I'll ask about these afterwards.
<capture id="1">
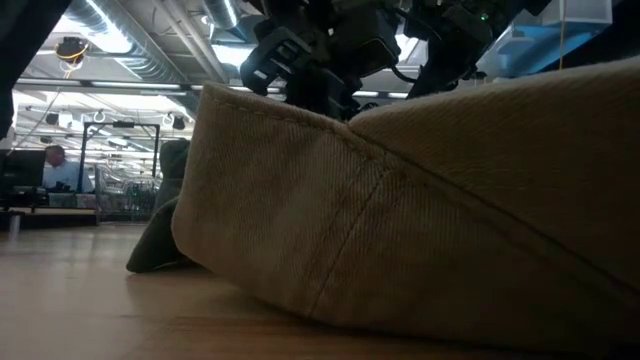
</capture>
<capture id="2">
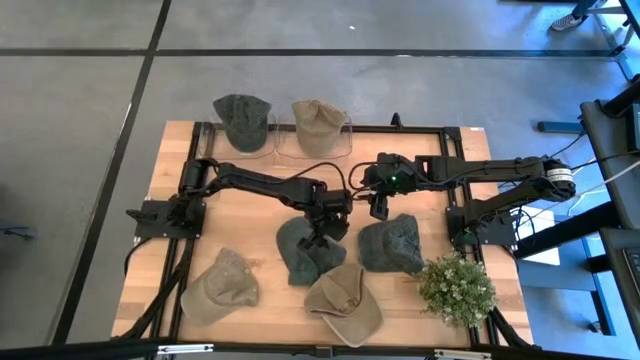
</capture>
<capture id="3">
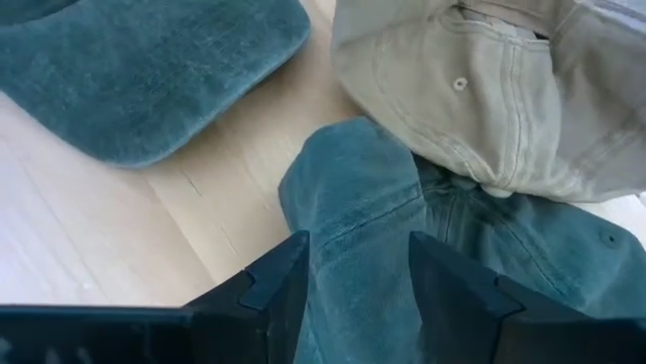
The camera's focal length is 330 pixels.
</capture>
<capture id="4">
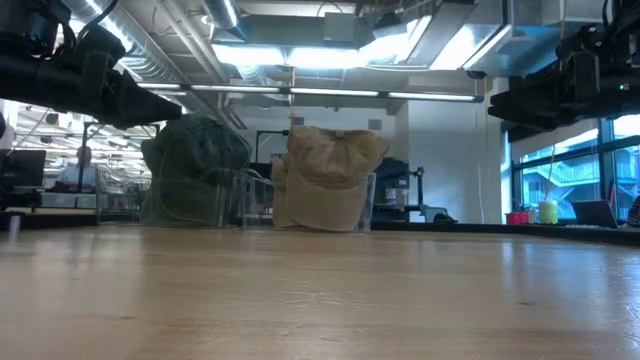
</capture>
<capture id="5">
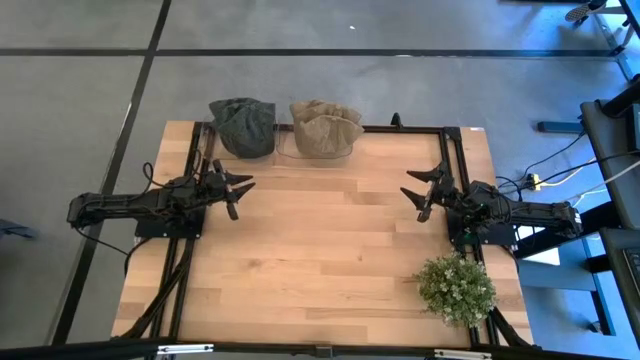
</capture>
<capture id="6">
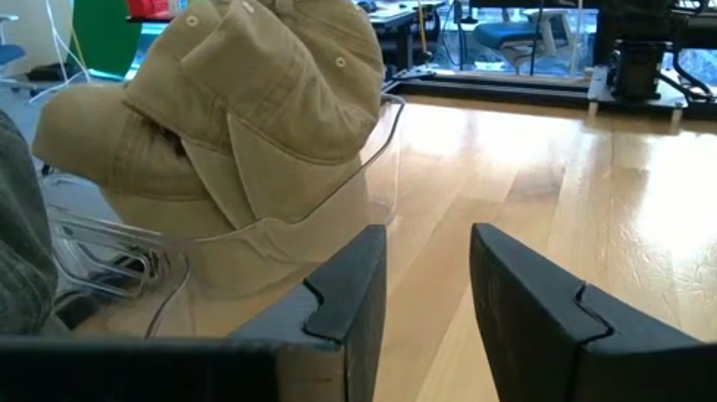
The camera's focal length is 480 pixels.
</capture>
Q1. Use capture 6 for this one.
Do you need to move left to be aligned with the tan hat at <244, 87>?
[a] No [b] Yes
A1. b

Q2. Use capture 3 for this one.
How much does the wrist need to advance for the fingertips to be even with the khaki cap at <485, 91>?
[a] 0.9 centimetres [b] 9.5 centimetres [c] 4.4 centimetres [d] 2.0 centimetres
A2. b

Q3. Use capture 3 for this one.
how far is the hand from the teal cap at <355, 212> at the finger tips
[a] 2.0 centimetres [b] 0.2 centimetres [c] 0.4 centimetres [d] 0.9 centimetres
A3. a

